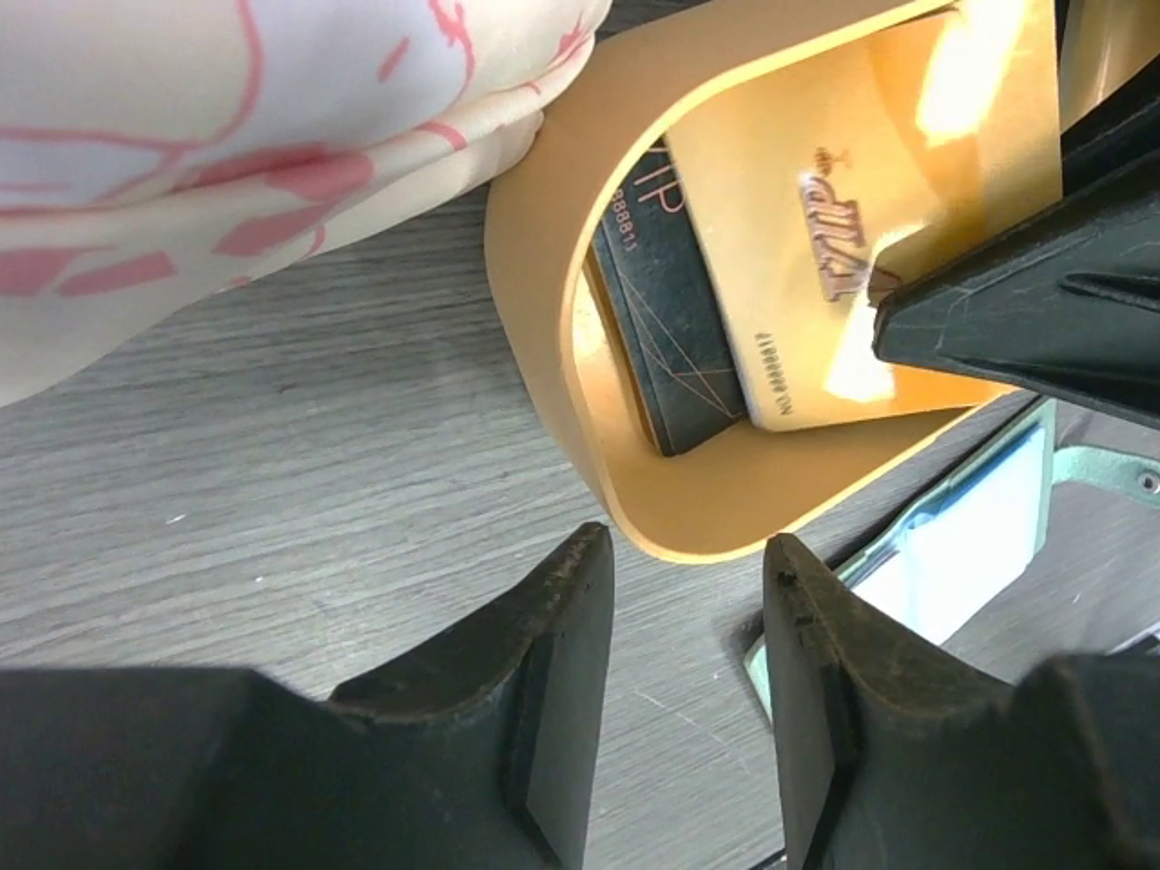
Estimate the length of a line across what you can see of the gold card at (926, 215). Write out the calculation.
True span ≈ 6.7 cm
Edges: (713, 281), (1060, 175)
Apparent span = sqrt((1060 - 713)^2 + (281 - 175)^2) = 363 px
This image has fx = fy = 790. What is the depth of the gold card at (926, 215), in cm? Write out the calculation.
Distance = focal length * true span / apparent span = 790 * 6.7 / 363 = 14.6 cm
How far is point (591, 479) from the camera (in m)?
0.136
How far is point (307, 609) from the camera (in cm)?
17.0
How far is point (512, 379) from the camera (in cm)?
16.8
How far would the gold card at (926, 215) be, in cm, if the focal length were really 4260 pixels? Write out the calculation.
Distance = focal length * true span / apparent span = 4260 * 6.7 / 363 = 78.6 cm
